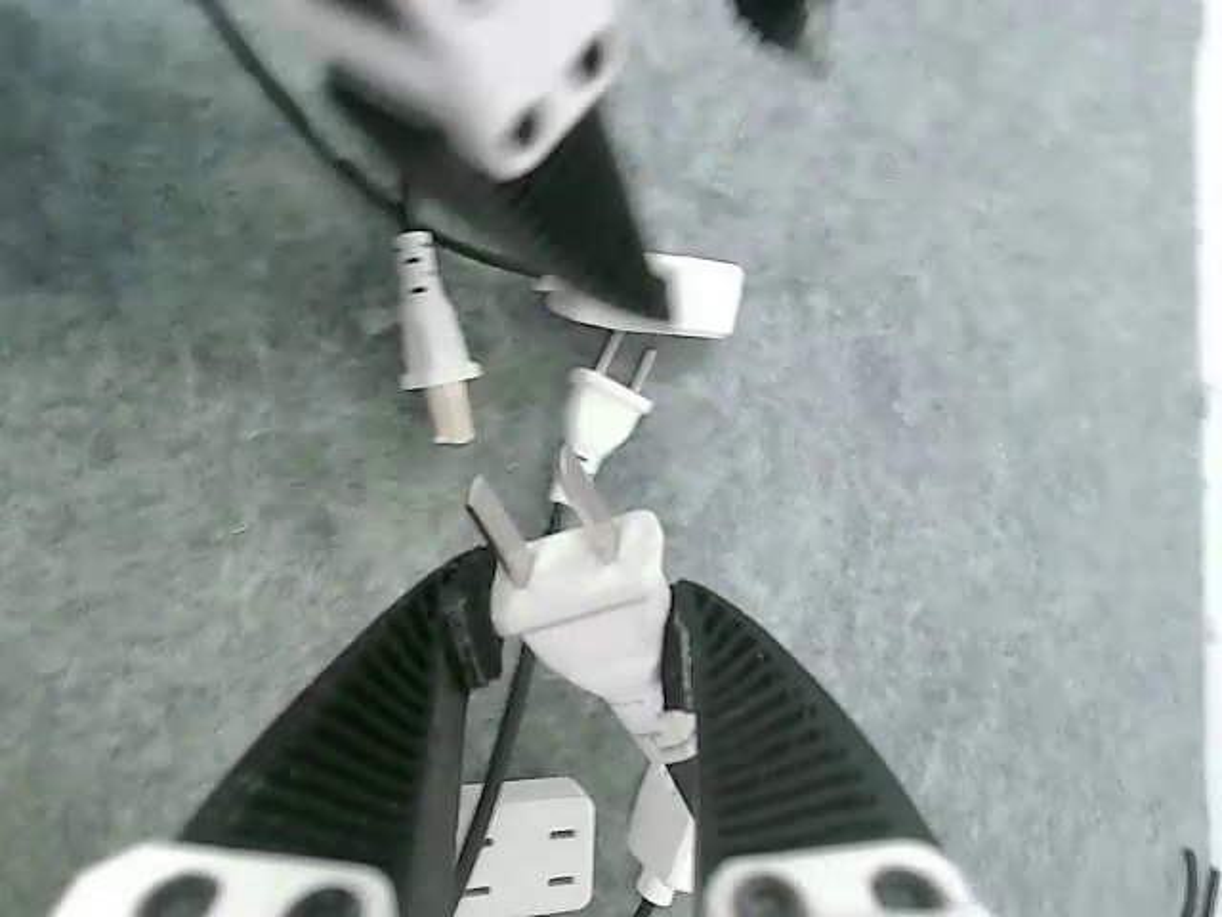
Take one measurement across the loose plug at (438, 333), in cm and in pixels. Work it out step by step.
True span ≈ 5.5 cm
Edges: (434, 240), (443, 441)
Span in pixels = √((443 - 434)² + (441 - 240)²) = 201 px
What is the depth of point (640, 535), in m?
0.120
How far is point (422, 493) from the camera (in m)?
0.229
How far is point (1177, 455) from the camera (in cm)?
41.9
